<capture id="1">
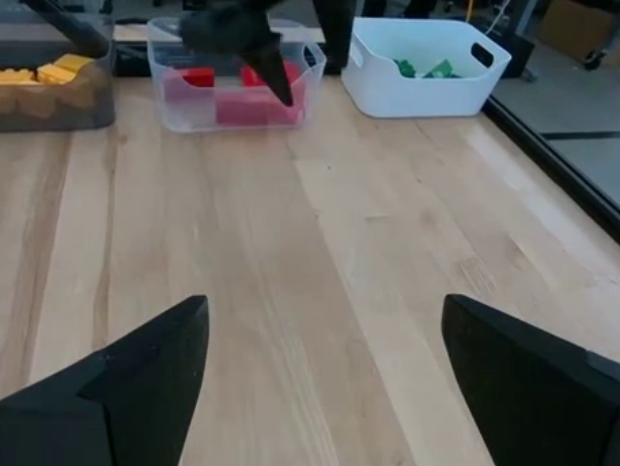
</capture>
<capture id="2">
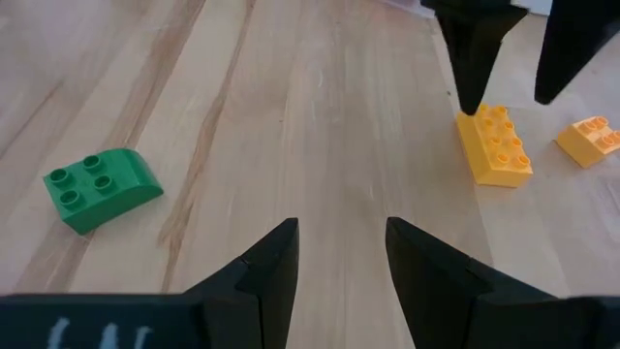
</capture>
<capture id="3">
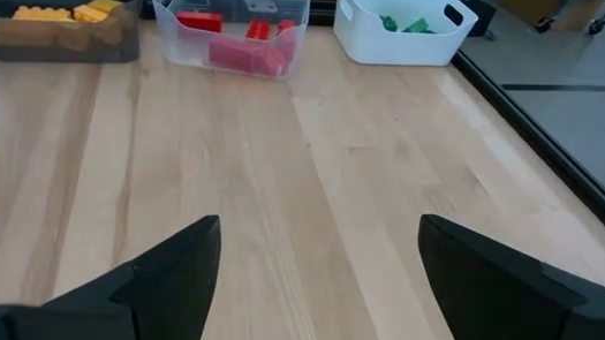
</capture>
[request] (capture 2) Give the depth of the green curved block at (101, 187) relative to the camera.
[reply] 152 millimeters
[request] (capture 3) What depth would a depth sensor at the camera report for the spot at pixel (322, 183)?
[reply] 373 millimeters
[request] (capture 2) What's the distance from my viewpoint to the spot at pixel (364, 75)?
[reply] 261 millimeters
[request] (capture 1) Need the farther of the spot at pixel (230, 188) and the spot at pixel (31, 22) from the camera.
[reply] The spot at pixel (31, 22)
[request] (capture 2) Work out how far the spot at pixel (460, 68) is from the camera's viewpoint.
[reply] 183 millimeters
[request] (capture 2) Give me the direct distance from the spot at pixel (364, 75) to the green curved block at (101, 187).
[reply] 203 millimeters
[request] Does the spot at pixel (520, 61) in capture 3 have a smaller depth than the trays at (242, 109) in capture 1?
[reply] No
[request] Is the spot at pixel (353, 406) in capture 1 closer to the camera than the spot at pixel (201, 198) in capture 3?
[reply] Yes
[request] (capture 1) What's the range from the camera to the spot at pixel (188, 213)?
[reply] 389 millimeters
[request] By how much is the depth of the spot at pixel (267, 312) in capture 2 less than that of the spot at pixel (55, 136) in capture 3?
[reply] 288 millimeters
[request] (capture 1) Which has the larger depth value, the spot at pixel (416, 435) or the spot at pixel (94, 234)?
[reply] The spot at pixel (94, 234)
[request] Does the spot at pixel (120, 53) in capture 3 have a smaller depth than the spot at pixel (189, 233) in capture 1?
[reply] No
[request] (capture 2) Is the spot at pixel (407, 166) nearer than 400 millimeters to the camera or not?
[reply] Yes
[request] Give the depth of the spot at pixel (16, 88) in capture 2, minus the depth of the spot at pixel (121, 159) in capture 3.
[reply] -142 millimeters
